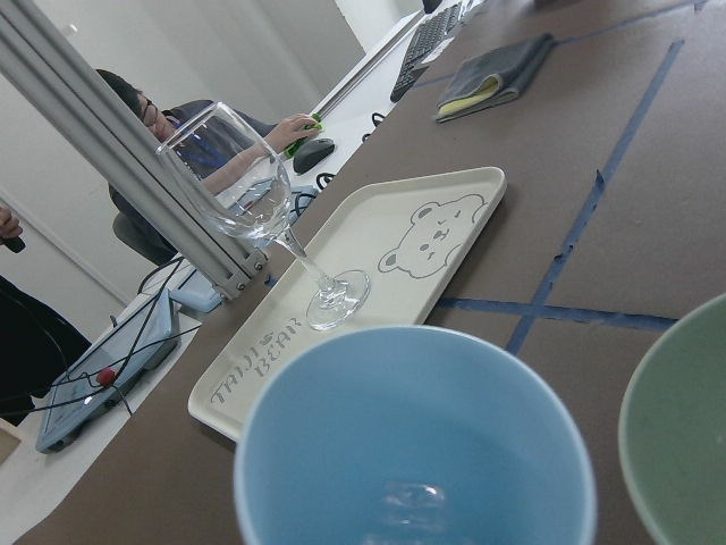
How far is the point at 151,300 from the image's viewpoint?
3.350 ft

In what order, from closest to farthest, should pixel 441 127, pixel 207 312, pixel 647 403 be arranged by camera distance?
pixel 647 403, pixel 441 127, pixel 207 312

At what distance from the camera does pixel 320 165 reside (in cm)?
111.6

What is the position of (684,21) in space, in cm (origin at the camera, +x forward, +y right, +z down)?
(48.8, 29.9, -23.7)

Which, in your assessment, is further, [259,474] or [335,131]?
[335,131]

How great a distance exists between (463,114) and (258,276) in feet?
1.019

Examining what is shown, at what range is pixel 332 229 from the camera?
0.595 metres

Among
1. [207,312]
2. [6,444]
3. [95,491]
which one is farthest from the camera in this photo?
[6,444]

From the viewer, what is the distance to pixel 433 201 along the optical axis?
515mm

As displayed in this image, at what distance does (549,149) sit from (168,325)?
0.682 meters

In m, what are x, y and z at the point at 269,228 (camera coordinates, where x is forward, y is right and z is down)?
(0.422, -0.075, -0.037)

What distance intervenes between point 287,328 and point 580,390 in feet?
0.952

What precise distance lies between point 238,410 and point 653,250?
0.337 meters

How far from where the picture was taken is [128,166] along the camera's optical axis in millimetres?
532

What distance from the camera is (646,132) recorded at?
40.5 cm

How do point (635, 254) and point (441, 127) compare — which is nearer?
point (635, 254)

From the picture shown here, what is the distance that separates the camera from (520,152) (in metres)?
0.492

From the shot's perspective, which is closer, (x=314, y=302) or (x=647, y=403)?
(x=647, y=403)

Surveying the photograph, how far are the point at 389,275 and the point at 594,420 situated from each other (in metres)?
0.234

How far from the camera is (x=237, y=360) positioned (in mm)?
511

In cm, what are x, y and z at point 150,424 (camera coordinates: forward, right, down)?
(52.7, -21.3, 14.8)

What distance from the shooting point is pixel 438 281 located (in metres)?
0.401

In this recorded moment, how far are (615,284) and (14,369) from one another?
1.245 meters
